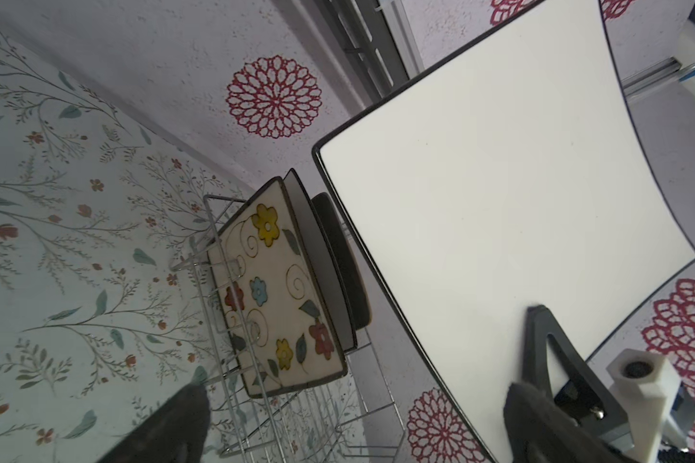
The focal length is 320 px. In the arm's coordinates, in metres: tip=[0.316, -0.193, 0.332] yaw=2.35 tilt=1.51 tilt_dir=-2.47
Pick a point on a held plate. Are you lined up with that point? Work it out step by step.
Held plate: pixel (498, 231)
Going straight down, the gripper lands: left of the image
Gap right in the image ≈ 0.070 m
Gap up in the image ≈ 0.116 m
Image right, in the arm's axes = (cos(yaw), sin(yaw)) = (cos(2.35), sin(2.35)) = (-0.703, 0.711)
Image up, in the arm's axes = (-sin(yaw), cos(yaw)) = (-0.711, -0.703)
Move = gap right × image right + gap up × image up = 0.070 × (-0.703, 0.711) + 0.116 × (-0.711, -0.703) = (-0.132, -0.032) m
New position = tip + move = (0.316, -0.193) + (-0.132, -0.032) = (0.184, -0.225) m
Length of the move = √((-0.132)² + (-0.032)²) = 0.136 m
Lined up (within 0.02 m)? 0.136 ≥ 0.02, so no
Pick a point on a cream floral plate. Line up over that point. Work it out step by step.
Cream floral plate: pixel (273, 291)
Going straight down, the gripper lands: left of the image
Gap right in the image ≈ 0.120 m
Gap up in the image ≈ 0.234 m
Image right, in the arm's axes = (cos(yaw), sin(yaw)) = (cos(2.35), sin(2.35)) = (-0.703, 0.711)
Image up, in the arm's axes = (-sin(yaw), cos(yaw)) = (-0.711, -0.703)
Move = gap right × image right + gap up × image up = 0.120 × (-0.703, 0.711) + 0.234 × (-0.711, -0.703) = (-0.251, -0.079) m
New position = tip + move = (0.316, -0.193) + (-0.251, -0.079) = (0.065, -0.272) m
Length of the move = √((-0.251)² + (-0.079)²) = 0.263 m
Lined up before the move (within 0.02 m)? 0.263 ≥ 0.02, so no
